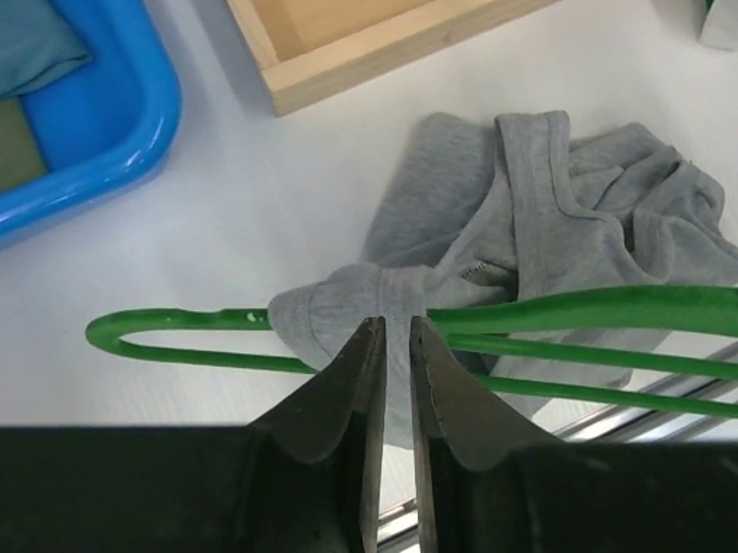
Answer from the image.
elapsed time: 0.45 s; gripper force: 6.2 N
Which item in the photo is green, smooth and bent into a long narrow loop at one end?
Hanger
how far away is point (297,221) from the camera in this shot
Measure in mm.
396
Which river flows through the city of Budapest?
The Danube
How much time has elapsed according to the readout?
0.45 s
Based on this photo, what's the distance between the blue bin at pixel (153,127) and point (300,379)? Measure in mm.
193
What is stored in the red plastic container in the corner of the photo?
The container is blue, not red; it holds folded cloth.
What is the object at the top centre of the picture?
It is the corner of a light wooden box or tray.
